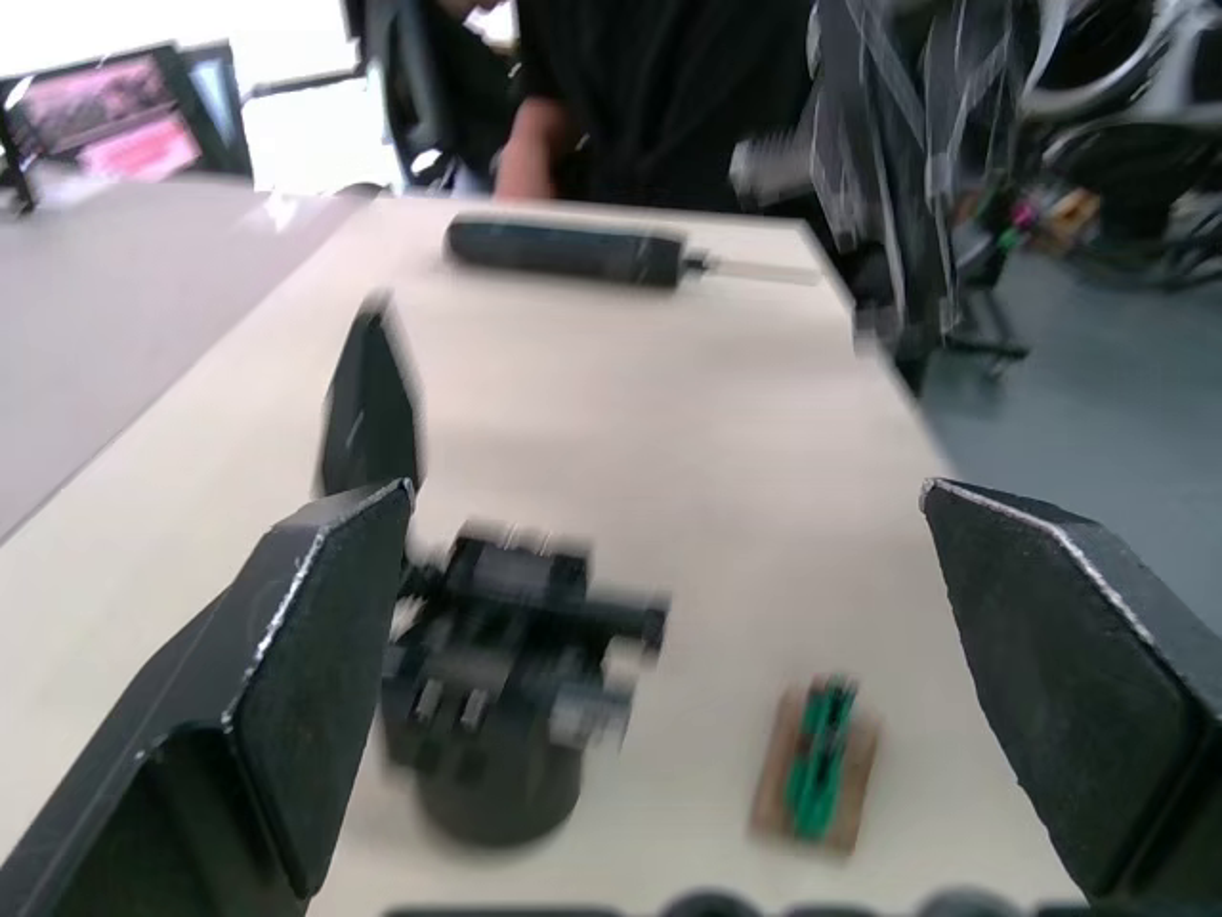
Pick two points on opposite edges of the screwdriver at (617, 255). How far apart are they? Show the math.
True size ≈ 28.3 cm
Edge pixels: (446, 240), (817, 274)
Apparent size = √((817 − 446)² + (274 − 240)²) = 373 px
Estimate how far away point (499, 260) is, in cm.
53.7
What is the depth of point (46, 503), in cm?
31.3
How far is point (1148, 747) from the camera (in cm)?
6.1
